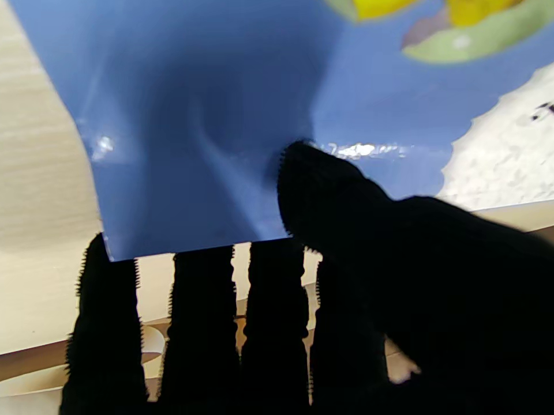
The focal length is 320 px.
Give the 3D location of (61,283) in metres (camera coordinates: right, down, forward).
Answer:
(-0.124, 0.044, 0.184)

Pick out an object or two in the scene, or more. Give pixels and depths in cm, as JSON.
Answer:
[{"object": "blue book cover", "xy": [206, 115], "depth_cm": 7.8}]

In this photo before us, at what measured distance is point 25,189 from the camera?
0.334 ft

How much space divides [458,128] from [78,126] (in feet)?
0.365

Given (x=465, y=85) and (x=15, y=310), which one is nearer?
(x=465, y=85)

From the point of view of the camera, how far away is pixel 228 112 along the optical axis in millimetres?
78

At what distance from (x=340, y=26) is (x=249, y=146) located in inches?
1.45

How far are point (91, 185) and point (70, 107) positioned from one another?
3.7cm

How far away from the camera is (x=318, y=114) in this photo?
0.085 metres

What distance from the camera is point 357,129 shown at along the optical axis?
0.094 metres

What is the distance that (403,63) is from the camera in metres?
0.079

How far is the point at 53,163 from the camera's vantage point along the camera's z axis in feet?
0.306

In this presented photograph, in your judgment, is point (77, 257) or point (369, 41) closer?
point (369, 41)

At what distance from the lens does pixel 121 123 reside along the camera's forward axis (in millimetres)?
75

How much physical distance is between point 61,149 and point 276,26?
68 mm

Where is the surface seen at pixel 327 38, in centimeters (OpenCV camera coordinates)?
(1.1, -3.7, 6.8)

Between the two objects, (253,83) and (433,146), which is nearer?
(253,83)

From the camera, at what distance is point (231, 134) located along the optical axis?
84 mm
